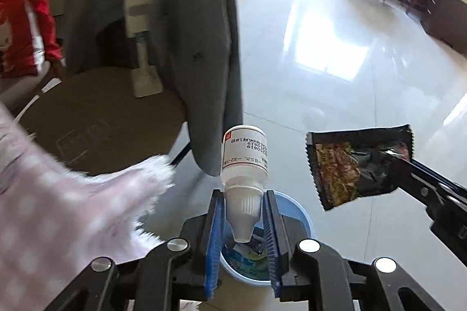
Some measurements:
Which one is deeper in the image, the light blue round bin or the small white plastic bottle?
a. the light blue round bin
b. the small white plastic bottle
a
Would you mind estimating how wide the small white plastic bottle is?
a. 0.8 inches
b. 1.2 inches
a
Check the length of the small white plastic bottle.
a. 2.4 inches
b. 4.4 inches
a
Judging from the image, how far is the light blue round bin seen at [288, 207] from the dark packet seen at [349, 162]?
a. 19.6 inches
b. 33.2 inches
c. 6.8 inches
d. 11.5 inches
a
